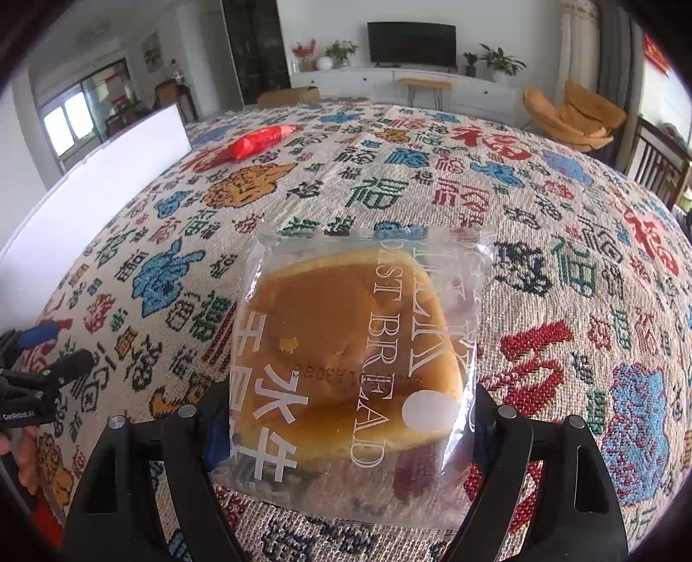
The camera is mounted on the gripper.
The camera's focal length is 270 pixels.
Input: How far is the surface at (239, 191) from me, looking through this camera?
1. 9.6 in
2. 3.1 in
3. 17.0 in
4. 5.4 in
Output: 1
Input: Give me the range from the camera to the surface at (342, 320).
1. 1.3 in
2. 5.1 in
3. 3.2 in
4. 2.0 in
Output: 3
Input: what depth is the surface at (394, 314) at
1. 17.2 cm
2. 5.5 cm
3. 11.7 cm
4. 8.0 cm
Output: 4
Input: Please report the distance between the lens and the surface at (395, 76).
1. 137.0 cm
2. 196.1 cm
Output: 2
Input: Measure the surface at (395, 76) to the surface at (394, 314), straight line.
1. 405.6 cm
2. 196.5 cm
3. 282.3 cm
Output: 3
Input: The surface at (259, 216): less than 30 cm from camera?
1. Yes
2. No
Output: 1
